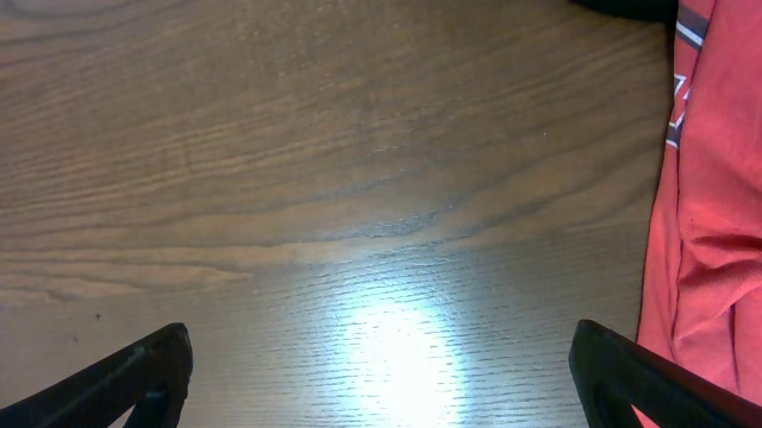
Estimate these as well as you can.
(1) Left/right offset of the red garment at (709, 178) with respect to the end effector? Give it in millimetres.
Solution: 173 millimetres to the right
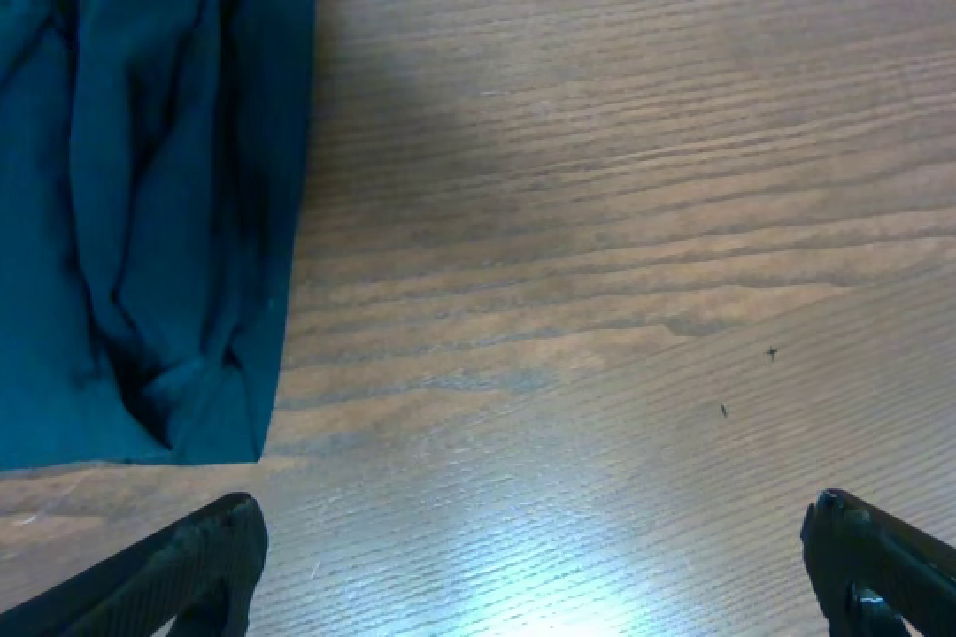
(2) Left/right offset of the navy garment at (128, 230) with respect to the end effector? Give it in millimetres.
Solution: 123 millimetres to the left
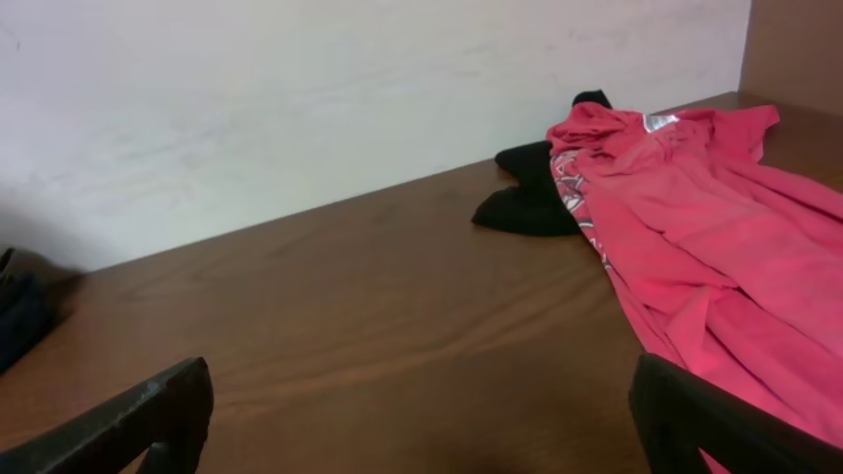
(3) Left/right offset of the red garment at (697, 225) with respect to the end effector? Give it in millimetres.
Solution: 227 millimetres to the right
